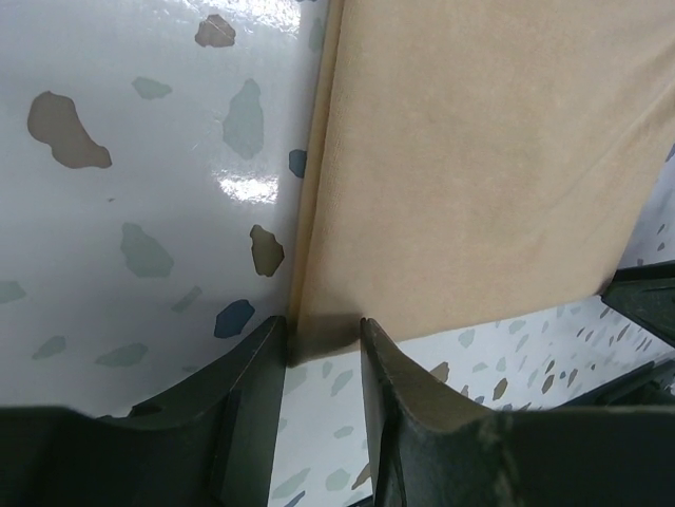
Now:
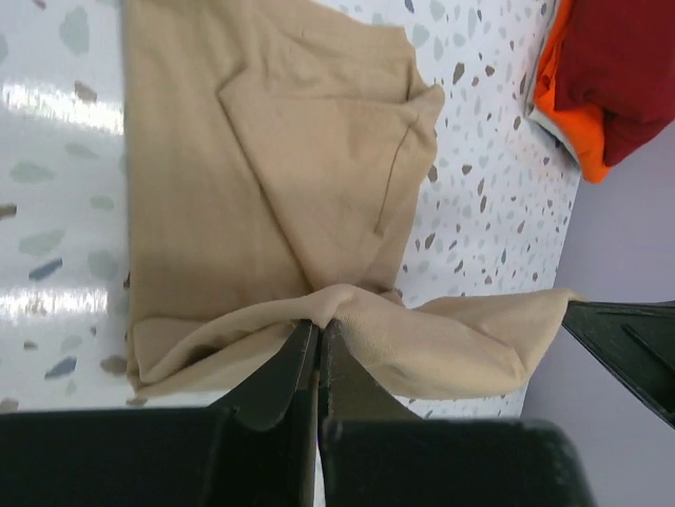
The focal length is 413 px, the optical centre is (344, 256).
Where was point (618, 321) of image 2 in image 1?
moved
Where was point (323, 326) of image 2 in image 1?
on the gripper
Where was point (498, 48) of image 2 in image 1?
out of view
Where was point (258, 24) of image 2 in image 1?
out of view
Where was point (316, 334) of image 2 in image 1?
on the gripper
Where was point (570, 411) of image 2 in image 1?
out of view
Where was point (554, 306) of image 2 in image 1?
moved
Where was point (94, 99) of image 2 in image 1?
out of view
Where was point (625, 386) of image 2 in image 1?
moved
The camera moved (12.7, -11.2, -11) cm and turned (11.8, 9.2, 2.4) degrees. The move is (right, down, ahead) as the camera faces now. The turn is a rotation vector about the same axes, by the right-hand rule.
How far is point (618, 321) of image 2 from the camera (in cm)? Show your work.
In image 1: it moved, so can't triangulate
Depth by eye ~ 24.8 cm
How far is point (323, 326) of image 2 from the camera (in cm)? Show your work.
In image 1: it moves with the camera, so can't triangulate
Depth by eye ~ 13.1 cm
